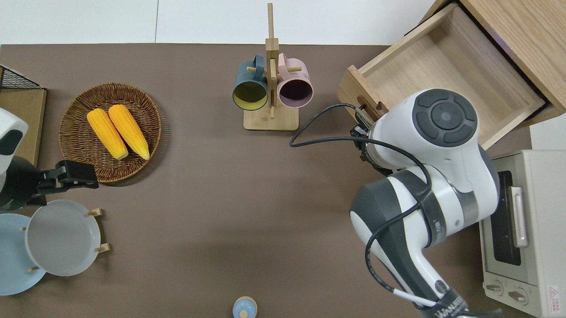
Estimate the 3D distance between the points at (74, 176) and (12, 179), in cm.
7.2
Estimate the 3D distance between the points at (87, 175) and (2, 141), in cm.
14.2
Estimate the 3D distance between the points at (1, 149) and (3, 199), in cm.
6.9
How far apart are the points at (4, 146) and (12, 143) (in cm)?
0.8
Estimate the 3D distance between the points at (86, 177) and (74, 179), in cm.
1.8
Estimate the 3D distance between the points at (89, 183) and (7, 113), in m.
0.174
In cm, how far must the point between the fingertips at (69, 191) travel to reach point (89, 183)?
5.6
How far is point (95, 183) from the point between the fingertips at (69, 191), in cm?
5.7
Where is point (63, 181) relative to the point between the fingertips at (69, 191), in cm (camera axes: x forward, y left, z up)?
-5.9, -3.1, 2.0
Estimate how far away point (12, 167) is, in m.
0.373
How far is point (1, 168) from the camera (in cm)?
34.2
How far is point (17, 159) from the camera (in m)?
0.390
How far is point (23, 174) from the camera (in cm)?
38.6
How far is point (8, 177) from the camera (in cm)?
36.5
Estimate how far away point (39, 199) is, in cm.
50.6
